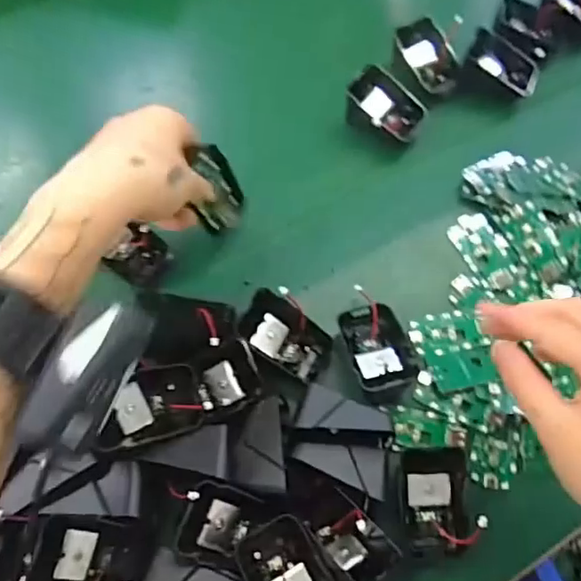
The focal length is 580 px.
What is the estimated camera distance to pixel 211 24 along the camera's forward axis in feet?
2.300

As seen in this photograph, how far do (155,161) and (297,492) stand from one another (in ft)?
0.717

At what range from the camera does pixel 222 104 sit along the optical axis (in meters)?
0.730

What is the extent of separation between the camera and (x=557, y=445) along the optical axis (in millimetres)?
292

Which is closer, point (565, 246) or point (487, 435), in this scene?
point (487, 435)

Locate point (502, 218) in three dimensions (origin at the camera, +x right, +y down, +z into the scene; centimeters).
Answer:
(17.1, -5.8, 46.7)

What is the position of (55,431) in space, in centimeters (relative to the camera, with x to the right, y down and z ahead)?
(-9.7, 5.9, 24.3)

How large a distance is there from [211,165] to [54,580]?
0.284 metres

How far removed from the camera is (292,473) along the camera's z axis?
37.4 centimetres

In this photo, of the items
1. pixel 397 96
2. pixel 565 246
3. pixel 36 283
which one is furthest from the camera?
pixel 397 96

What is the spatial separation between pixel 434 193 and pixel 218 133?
13.23 inches

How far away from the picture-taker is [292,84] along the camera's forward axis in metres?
0.731

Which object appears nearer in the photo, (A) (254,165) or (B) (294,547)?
(B) (294,547)

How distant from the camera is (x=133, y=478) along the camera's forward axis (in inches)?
13.69

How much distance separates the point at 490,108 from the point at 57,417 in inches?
19.25

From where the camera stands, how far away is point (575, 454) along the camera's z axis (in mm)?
285

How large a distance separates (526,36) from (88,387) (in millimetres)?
535

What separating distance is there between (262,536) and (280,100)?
547 millimetres

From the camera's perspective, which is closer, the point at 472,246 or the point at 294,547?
the point at 294,547

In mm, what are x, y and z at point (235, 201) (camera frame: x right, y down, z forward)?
(-43, -69, 464)

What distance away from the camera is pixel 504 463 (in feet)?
1.280

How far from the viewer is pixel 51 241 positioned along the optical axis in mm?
281

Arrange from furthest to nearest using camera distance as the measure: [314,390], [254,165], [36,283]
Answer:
[254,165] > [314,390] > [36,283]
